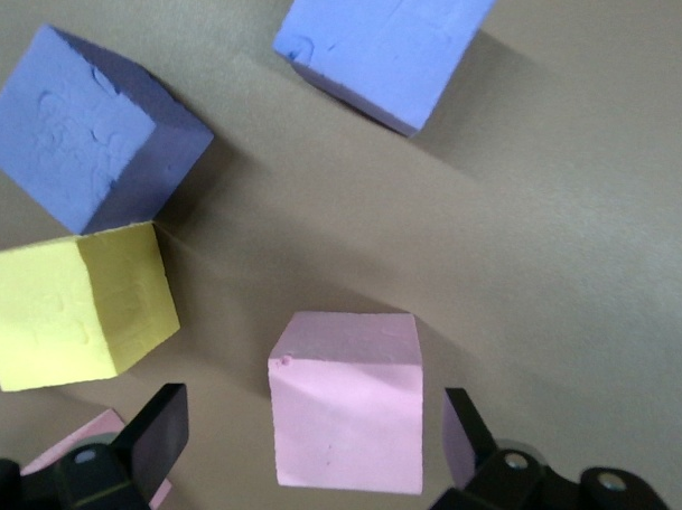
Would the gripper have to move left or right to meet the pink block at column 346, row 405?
Right
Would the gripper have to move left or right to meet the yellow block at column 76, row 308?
Left
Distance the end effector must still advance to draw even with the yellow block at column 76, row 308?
About 2 cm
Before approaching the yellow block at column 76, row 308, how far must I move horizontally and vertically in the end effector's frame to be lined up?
10 cm to the left, then 3 cm up
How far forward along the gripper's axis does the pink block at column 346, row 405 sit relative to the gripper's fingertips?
About 1 cm
